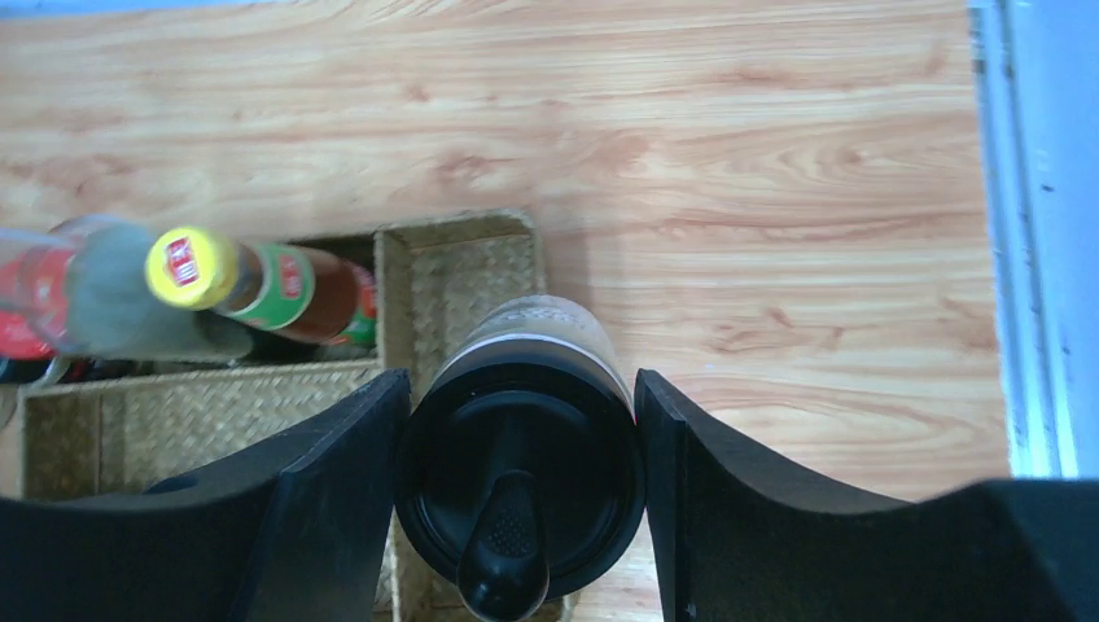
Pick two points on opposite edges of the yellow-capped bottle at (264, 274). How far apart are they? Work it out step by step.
True size ≈ 4.0 cm
Edge pixels: (255, 326), (270, 242)
Apparent size = √((270 - 255)² + (326 - 242)²) = 85 px
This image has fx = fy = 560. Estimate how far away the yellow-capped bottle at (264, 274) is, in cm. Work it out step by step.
Depth = focal length × true size / apparent size = 560 × 4.0 / 85 = 26.4 cm
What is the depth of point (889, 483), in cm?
35.6
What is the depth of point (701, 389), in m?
0.377
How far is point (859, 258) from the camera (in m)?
0.376
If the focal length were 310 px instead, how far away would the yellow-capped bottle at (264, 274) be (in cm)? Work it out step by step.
Depth = focal length × true size / apparent size = 310 × 4.0 / 85 = 14.6 cm
